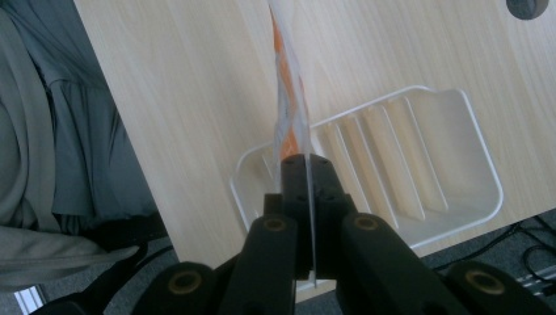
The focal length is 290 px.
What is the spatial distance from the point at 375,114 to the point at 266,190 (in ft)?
0.528

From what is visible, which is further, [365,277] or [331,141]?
[331,141]

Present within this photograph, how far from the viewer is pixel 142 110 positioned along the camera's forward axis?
0.357m

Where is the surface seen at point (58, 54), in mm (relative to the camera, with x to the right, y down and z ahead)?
(-317, -149, 409)

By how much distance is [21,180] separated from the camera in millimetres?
374

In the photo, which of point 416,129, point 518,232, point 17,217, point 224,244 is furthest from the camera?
point 518,232

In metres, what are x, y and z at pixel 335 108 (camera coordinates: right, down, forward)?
(0.071, -0.060, 0.352)

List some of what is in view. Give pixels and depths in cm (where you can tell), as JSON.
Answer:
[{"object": "tray", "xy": [421, 163], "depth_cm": 34.0}, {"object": "pouch", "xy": [289, 99]}]

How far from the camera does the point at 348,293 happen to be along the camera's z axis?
0.069 metres

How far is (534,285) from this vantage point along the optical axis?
39.97 inches

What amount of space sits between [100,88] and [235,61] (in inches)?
9.33

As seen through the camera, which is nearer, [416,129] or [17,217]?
[416,129]

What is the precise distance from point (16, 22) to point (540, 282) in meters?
1.580

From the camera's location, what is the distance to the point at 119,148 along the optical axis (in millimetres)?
420

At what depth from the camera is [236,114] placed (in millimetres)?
356

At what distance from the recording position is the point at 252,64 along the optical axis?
35.2cm

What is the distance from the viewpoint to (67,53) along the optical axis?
1.373ft

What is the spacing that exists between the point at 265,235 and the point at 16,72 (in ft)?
1.559
